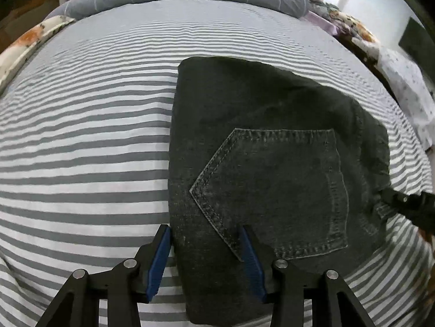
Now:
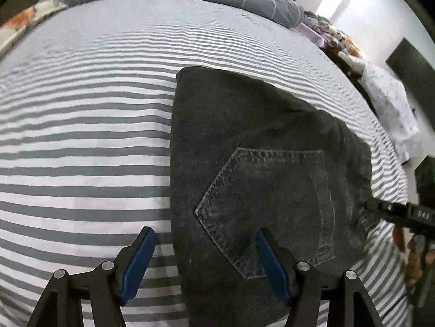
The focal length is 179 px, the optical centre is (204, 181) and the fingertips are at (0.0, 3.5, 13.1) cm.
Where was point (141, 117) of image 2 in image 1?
[145, 111]
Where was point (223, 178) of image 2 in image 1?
[219, 158]
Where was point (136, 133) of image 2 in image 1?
[141, 125]
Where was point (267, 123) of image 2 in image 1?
[267, 103]
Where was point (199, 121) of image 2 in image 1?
[197, 106]
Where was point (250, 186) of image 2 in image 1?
[248, 166]
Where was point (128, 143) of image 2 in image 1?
[133, 133]
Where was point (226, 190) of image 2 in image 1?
[222, 169]
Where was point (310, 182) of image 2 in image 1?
[318, 163]
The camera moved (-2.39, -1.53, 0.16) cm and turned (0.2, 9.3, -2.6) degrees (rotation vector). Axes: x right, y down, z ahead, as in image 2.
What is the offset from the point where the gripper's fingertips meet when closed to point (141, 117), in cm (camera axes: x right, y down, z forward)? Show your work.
Same point in image 1: (145, 111)
Lens distortion: large, but it has little effect on this depth
With the camera's turn undone = (145, 111) rotated by (-0.2, -9.3, 2.6) degrees = (114, 103)
Shift in x = 114 - 141 = -27 px
Pixels from centre = 114 - 204 = -90 px
Depth = (focal length * move right - pixels from centre * move ahead) / shift = (179 * (-2.39) - (-90) * 0.16) / (-27) = (-427.81 - (-14.4)) / (-27) = -413.41 / (-27) = 15.3 cm
Right of the camera: about -6.0 cm
Down from the camera: about -6.0 cm
Offset = (right, down, depth) - fingertips = (-6.0, -6.0, 15.3) - (0.0, 3.5, 13.1) = (-6.0, -9.5, 2.2) cm
Between the fingers? no
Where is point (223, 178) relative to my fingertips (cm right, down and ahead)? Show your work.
Same point in image 1: (219, 158)
Lens distortion: small
With the camera's turn undone = (219, 158) rotated by (-0.2, -9.3, 2.6) degrees = (191, 159)
Shift in x = 191 - 223 = -32 px
Pixels from centre = 191 - 204 = -13 px
Depth = (focal length * move right - pixels from centre * move ahead) / shift = (179 * (-2.39) - (-13) * 0.16) / (-32) = (-427.81 - (-2.08)) / (-32) = -425.73 / (-32) = 13.3 cm
Right of the camera = (x - centre x) * depth / focal length = (223 - 204) * 13.3 / 179 = 1.4 cm
Down from the camera = (y - centre y) * depth / focal length = (178 - 181) * 13.3 / 179 = -0.2 cm
Offset = (right, down, depth) - fingertips = (1.4, -0.2, 13.3) - (0.0, 3.5, 13.1) = (1.4, -3.7, 0.2) cm
Between the fingers? no
